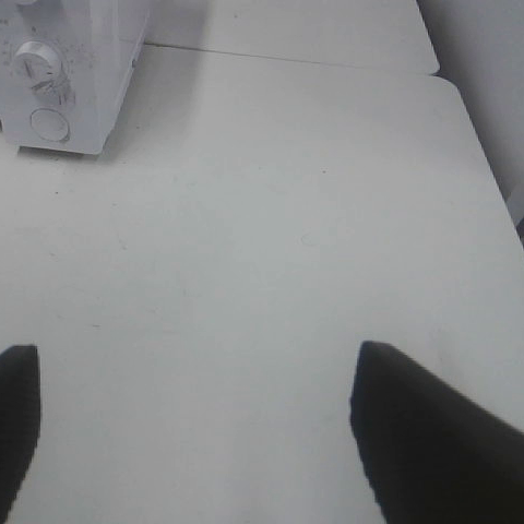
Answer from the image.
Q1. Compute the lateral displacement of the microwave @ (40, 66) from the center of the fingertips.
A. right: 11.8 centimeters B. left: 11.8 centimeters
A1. B

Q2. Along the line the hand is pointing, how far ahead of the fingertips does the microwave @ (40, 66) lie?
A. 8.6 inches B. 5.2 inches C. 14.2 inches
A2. C

